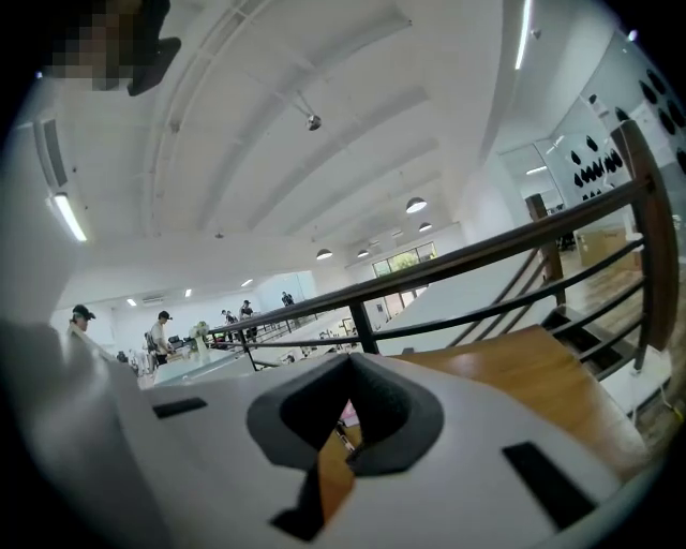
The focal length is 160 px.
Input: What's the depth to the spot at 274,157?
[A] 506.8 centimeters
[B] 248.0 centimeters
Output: [B]
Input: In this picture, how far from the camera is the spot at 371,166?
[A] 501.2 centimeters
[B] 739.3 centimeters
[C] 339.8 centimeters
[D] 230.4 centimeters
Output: [C]
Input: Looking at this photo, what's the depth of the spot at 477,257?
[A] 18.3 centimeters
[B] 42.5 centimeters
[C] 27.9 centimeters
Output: [B]
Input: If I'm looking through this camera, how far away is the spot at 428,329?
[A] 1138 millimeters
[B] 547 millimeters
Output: [B]
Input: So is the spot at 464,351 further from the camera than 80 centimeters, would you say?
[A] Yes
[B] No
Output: [B]
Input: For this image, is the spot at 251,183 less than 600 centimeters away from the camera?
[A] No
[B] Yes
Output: [B]
